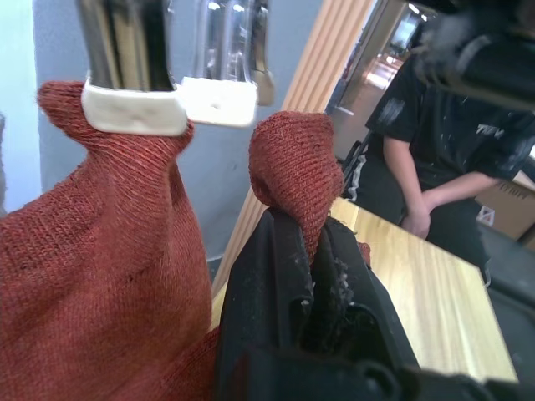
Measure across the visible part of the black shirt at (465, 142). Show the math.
True span ≈ 42.8 cm
Endpoints: (379, 101), (520, 168)
Span in the image = sqrt((520 - 379)^2 + (168 - 101)^2) = 156 px
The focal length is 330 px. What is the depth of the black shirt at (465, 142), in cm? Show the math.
Distance = focal length * true span / span in the image = 330 * 42.8 / 156 = 90.5 cm
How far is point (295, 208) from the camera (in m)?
0.077
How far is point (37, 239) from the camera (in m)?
0.077
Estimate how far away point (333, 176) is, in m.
0.083
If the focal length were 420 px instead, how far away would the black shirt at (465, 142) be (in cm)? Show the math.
Distance = focal length * true span / span in the image = 420 * 42.8 / 156 = 115.2 cm
